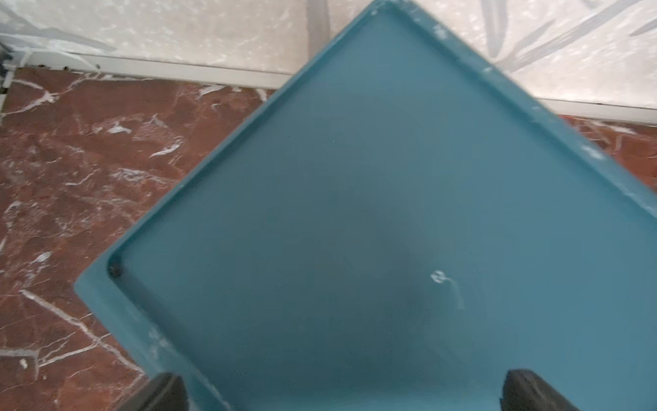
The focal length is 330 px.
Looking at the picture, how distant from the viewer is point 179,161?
0.374 m

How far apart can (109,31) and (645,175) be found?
661 millimetres

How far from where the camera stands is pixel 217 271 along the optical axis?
0.407 ft

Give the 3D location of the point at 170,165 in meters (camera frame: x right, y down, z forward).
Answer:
(-0.174, -0.042, 0.373)

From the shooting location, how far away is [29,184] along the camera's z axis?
0.362 m

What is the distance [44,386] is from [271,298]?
326 millimetres

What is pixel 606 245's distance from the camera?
0.134m

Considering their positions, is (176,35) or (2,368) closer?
(2,368)

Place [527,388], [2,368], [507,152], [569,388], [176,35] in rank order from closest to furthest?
[527,388] < [569,388] < [507,152] < [2,368] < [176,35]

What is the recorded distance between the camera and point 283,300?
0.407 feet

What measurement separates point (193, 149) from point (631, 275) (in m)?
0.381

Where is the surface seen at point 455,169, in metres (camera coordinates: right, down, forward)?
(0.056, -0.015, 0.142)

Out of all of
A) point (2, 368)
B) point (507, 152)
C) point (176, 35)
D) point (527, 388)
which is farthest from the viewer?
point (176, 35)

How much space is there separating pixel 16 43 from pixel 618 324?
0.612 m

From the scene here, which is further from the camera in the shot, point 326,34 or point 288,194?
point 326,34

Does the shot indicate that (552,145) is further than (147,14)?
No

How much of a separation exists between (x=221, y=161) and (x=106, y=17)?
1.161 feet

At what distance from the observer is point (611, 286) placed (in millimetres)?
130

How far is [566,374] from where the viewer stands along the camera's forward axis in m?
0.121

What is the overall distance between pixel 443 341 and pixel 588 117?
447 mm

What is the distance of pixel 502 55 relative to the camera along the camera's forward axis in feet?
1.237

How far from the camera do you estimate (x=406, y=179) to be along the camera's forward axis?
0.140 meters

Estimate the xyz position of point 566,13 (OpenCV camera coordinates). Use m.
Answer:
(0.239, -0.180, 0.319)
